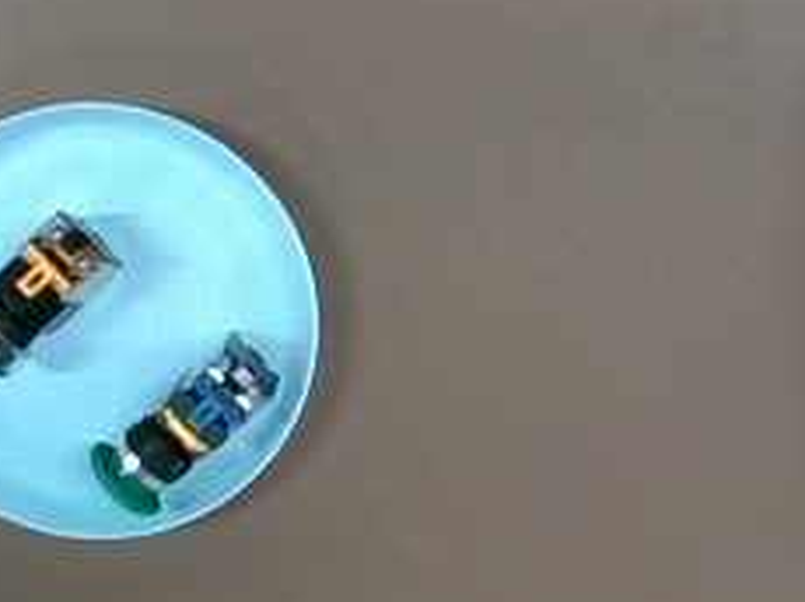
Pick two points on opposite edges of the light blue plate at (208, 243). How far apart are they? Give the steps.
Physical size ~ 18.4 cm
Edge pixels: (96, 103), (96, 537)
Apparent size = 537 - 103 = 434 px
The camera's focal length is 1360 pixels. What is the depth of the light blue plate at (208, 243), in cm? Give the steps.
Depth = focal length * physical size / apparent size = 1360 * 18.4 / 434 = 57.7 cm
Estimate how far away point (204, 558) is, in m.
0.595
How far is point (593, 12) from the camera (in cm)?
57.7
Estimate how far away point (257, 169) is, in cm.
58.0
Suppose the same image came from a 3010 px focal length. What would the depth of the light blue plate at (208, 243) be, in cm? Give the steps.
Depth = focal length * physical size / apparent size = 3010 * 18.4 / 434 = 127.6 cm
